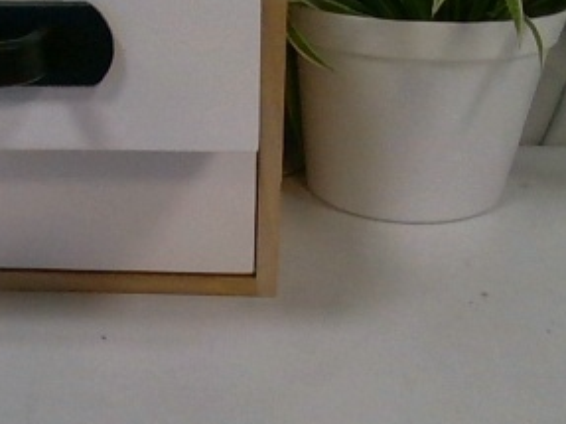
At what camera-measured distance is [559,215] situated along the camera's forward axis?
1.823ft

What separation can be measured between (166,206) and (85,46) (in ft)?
0.454

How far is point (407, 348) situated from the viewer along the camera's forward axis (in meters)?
0.399

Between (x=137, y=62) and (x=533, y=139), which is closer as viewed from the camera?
(x=137, y=62)

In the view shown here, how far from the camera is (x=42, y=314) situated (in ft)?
1.345

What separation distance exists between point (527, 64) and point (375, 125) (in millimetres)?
95

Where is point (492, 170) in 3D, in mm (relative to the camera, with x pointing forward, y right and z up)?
(537, 137, 26)

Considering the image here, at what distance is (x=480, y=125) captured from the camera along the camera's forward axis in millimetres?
507

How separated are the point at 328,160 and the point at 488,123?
0.104 meters

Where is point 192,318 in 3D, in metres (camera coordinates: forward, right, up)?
(0.414, -0.049, -0.057)

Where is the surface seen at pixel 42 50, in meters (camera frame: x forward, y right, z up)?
(0.278, -0.084, 0.056)

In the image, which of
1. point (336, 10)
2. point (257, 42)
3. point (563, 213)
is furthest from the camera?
point (563, 213)

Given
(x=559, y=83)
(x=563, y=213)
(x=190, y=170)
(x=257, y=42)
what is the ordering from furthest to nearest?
(x=559, y=83)
(x=563, y=213)
(x=190, y=170)
(x=257, y=42)

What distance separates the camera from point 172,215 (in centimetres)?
41.5

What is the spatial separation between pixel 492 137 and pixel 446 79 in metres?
0.059

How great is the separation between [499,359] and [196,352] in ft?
0.495

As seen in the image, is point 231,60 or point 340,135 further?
point 340,135

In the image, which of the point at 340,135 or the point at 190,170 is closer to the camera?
the point at 190,170

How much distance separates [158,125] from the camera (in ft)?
0.993

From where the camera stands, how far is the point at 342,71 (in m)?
0.496

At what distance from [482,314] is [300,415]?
13.7 cm

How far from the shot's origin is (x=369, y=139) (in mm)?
510

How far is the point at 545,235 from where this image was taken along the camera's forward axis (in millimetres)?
526
